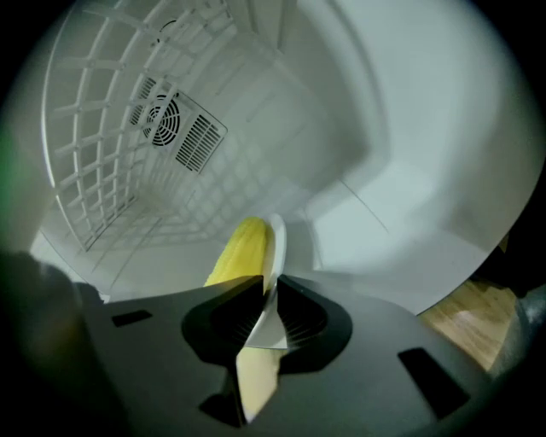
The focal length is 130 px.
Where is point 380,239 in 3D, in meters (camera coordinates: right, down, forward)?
(0.086, 0.018, 0.084)

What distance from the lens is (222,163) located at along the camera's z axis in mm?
192

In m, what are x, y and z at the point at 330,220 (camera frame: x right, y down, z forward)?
(0.064, 0.005, 0.134)

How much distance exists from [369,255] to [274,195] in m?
0.17

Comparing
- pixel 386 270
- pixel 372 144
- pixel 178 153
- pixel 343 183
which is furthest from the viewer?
pixel 178 153

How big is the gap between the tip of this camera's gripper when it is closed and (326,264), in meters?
0.06

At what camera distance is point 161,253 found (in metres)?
0.20

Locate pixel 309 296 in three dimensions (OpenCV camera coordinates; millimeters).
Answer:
(22, 47, 67)

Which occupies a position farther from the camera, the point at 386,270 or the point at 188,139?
the point at 188,139

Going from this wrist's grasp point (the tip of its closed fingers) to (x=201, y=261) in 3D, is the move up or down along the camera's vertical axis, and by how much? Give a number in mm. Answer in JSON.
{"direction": "down", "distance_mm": 47}

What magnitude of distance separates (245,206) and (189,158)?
131 millimetres

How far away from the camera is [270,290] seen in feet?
0.35

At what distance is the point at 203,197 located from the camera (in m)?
0.23

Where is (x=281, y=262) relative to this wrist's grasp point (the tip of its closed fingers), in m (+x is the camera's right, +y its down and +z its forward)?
(0.016, -0.010, 0.009)

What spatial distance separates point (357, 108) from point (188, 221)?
1.124 feet

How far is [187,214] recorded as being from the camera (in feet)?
0.83

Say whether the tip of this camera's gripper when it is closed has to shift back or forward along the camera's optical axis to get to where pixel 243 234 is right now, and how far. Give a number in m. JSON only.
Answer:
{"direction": "forward", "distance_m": 0.031}

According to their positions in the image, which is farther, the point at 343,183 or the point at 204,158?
the point at 204,158

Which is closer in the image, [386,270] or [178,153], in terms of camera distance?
[386,270]

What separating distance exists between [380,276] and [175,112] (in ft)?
0.97

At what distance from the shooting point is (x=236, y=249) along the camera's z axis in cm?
12.6

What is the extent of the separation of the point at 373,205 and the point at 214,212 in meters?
0.26

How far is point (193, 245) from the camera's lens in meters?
0.26

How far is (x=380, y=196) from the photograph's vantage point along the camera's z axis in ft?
0.33

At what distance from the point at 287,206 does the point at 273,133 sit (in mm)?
115

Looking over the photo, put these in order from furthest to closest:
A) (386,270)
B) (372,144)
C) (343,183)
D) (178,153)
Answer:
(178,153)
(343,183)
(372,144)
(386,270)

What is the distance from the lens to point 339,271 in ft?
0.32
